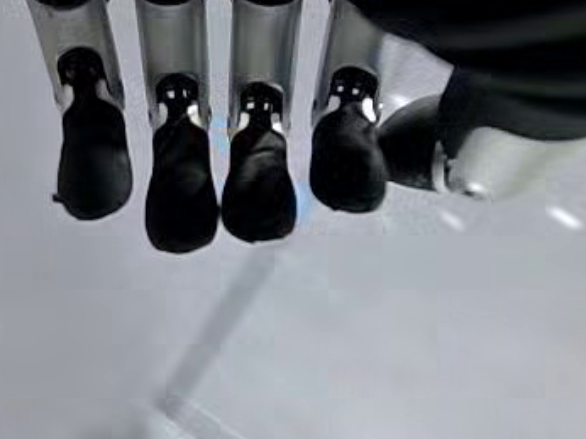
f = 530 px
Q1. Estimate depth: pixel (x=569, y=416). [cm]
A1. 62.8

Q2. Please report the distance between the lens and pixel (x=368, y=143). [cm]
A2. 11.1

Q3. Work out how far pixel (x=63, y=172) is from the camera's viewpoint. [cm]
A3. 11.3

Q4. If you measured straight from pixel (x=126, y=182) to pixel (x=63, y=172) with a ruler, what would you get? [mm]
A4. 15

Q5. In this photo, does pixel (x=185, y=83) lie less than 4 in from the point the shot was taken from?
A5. no

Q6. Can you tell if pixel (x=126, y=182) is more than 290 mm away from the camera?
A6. no

